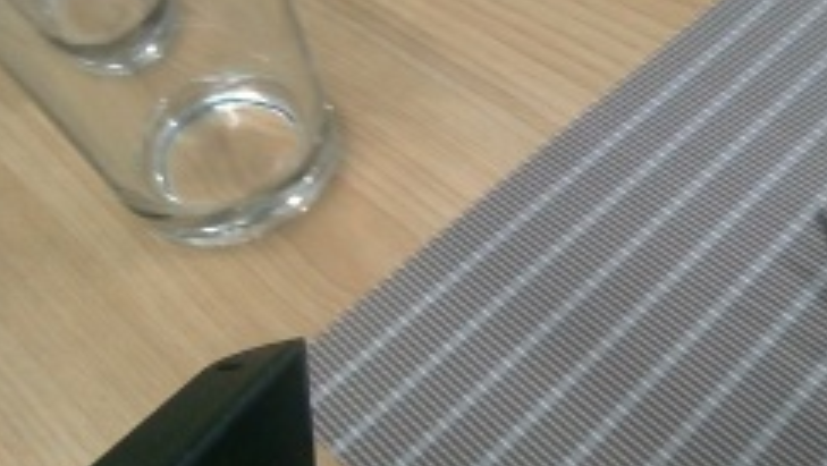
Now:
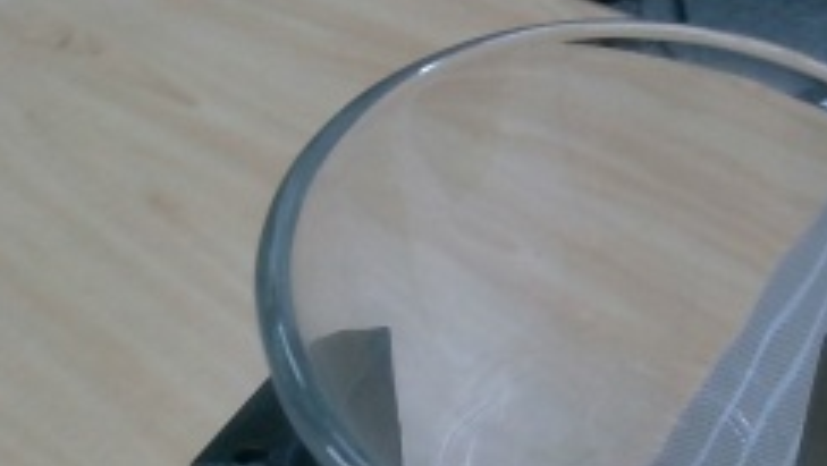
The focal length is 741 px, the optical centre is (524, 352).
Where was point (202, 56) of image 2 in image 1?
out of view
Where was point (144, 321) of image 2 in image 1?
out of view
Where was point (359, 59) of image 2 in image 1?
out of view
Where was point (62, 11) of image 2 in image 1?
out of view
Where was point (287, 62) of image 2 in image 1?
out of view
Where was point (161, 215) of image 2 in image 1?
out of view
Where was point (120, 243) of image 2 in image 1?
out of view
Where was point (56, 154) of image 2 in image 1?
out of view
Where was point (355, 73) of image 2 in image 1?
out of view
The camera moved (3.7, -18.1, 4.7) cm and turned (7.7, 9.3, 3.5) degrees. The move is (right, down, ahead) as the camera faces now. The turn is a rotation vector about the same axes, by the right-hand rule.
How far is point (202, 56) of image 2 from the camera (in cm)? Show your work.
Match in image 1: out of view, so can't triangulate
Depth ≈ 36.4 cm
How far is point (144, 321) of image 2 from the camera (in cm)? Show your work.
Match in image 1: out of view, so can't triangulate
Depth ≈ 26.6 cm
